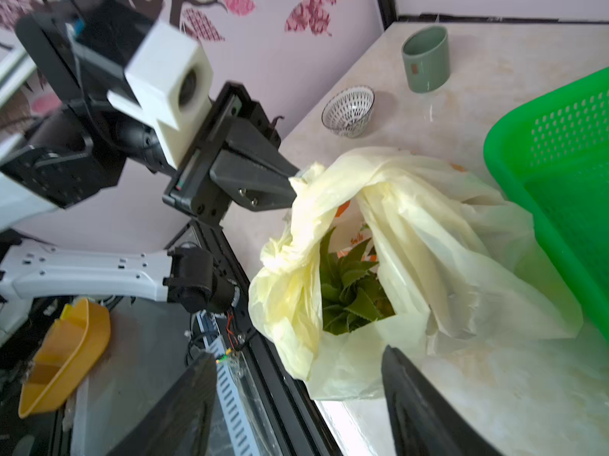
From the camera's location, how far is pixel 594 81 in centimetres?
28.9

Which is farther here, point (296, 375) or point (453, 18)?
point (453, 18)

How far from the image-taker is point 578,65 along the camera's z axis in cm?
40.3

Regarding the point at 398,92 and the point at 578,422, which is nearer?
the point at 578,422

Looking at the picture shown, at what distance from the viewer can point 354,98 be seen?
56.1 centimetres

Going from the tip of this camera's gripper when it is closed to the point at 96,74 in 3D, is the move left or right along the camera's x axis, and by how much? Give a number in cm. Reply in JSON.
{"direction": "left", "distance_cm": 10.2}

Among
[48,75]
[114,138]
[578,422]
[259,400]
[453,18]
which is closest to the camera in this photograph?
[48,75]

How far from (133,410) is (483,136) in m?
0.808

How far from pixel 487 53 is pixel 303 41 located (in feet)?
1.341

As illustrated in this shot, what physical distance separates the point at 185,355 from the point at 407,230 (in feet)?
1.741

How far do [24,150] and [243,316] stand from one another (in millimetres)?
378

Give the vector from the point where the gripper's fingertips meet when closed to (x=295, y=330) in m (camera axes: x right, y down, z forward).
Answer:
(-0.003, 0.006, 0.048)

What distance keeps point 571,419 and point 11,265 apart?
636 mm

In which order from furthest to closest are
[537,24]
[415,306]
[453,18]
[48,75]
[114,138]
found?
1. [453,18]
2. [537,24]
3. [114,138]
4. [48,75]
5. [415,306]

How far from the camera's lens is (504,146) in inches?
12.40

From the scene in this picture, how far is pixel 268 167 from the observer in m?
0.179

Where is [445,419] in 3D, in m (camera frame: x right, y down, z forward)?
(0.034, 0.043, 0.064)

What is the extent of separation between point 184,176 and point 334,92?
615 millimetres

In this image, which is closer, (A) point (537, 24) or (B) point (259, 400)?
(B) point (259, 400)

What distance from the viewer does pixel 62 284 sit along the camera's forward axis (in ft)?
1.117

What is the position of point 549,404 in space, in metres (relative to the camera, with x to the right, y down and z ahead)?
(0.240, 0.162, 0.264)

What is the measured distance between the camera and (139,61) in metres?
0.104

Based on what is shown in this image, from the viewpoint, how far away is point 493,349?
301 mm

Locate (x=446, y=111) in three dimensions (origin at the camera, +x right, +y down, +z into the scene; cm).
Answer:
(26.6, -20.5, 48.1)

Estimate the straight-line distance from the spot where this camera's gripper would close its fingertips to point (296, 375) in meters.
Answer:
0.059

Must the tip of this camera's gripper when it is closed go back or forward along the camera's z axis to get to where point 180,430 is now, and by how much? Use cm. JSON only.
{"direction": "back", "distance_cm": 2.6}

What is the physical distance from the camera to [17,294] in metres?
0.320
